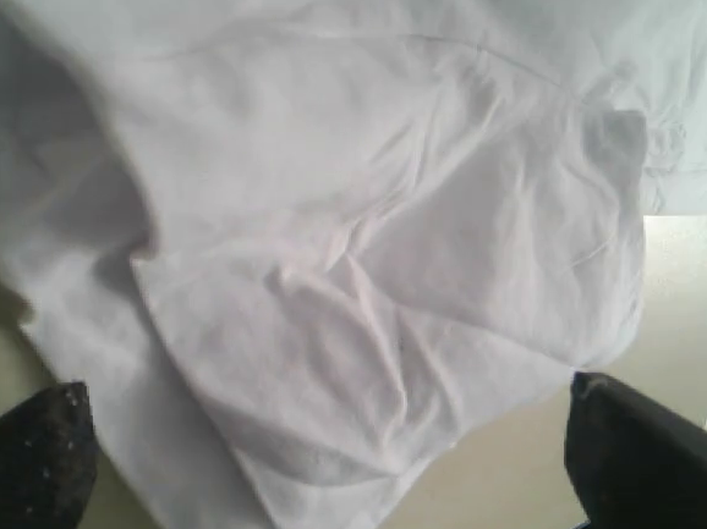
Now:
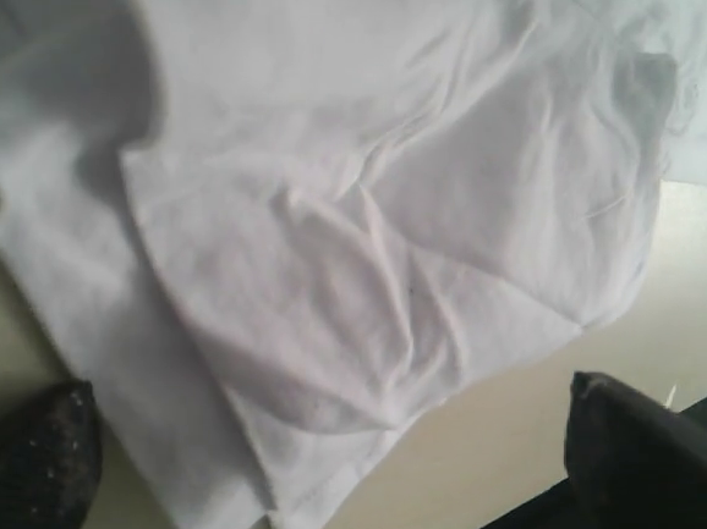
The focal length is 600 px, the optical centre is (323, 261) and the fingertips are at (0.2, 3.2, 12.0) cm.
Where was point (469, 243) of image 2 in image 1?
[453, 300]
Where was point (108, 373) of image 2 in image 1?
[133, 443]
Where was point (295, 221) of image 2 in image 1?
[288, 294]
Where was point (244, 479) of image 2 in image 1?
out of view
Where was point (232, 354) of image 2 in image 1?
[237, 418]
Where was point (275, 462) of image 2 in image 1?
[284, 514]
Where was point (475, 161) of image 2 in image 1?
[454, 225]
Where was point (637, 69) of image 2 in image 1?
[607, 125]
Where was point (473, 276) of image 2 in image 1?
[460, 330]
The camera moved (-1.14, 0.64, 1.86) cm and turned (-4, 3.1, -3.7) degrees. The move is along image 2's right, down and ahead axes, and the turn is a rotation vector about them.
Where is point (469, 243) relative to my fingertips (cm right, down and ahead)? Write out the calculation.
Same point in image 1: (453, 300)
Lens distortion: small
Without the rotation = (453, 300) rotated by (4, -3.1, 3.7) degrees = (418, 265)
Disparity in x = 418 - 469 = -51 px
Pixels from centre = 418 - 323 = 95 px
Depth = (focal length * move right - pixels from centre * move ahead) / disparity = (600 * (-1.14) - 95 * 1.86) / (-51) = (-684 - 176.7) / (-51) = -860.7 / (-51) = 16.9 cm
Right of the camera = (x - centre x) * depth / focal length = (469 - 323) * 16.9 / 600 = 4.1 cm
Down from the camera = (y - centre y) * depth / focal length = (243 - 261) * 16.9 / 600 = -0.5 cm
Offset = (right, down, depth) - fingertips = (4.1, -0.5, 16.9) - (0.2, 3.2, 12.0) = (3.9, -3.7, 4.9) cm
Would closing now pinch that exact spot? no
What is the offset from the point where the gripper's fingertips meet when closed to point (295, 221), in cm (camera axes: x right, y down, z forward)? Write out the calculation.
Same point in image 1: (288, 294)
Lens distortion: small
Without the rotation = (288, 294) rotated by (4, -3.1, 3.7) degrees = (255, 249)
Disparity in x = 255 - 295 = -40 px
Pixels from centre = 255 - 323 = -68 px
Depth = (focal length * move right - pixels from centre * move ahead) / disparity = (600 * (-1.14) - (-68) * 1.86) / (-40) = (-684 - (-126.48)) / (-40) = -557.52 / (-40) = 13.9 cm
Right of the camera = (x - centre x) * depth / focal length = (295 - 323) * 13.9 / 600 = -0.6 cm
Down from the camera = (y - centre y) * depth / focal length = (221 - 261) * 13.9 / 600 = -0.9 cm
Offset = (right, down, depth) - fingertips = (-0.6, -0.9, 13.9) - (0.2, 3.2, 12.0) = (-0.8, -4.1, 1.9) cm
Would closing now pinch that exact spot? no
